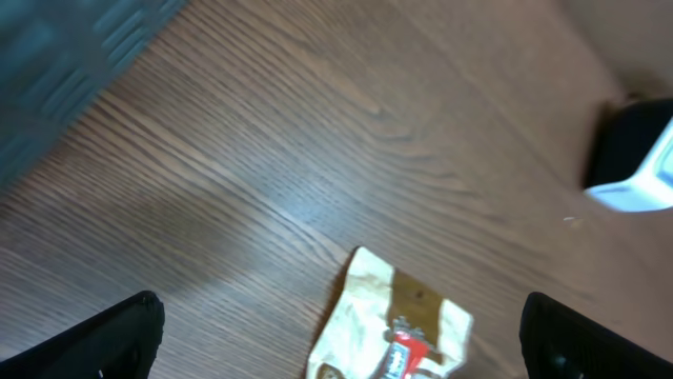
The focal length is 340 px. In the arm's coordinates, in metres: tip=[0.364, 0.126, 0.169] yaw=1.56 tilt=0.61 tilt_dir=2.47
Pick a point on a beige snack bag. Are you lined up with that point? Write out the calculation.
Beige snack bag: at (395, 330)
Going straight down, the gripper lands at: (242, 236)
Error right in the picture ≈ 0.118 m
Error up in the picture ≈ -0.077 m
Picture right, in the arm's axes = (cos(yaw), sin(yaw)) = (cos(1.56), sin(1.56)) = (0.011, 1.000)
Picture up, in the arm's axes = (-sin(yaw), cos(yaw)) = (-1.000, 0.011)
Move = error right × picture right + error up × picture up = 0.118 × (0.011, 1.000) + (-0.077) × (-1.000, 0.011) = (0.078, 0.117) m
New position = tip + move = (0.364, 0.126) + (0.078, 0.117) = (0.442, 0.243) m
Distance to move = √(0.078² + 0.117²) = 0.141 m
Lined up (within 0.02 m)? 0.141 ≥ 0.02, so no
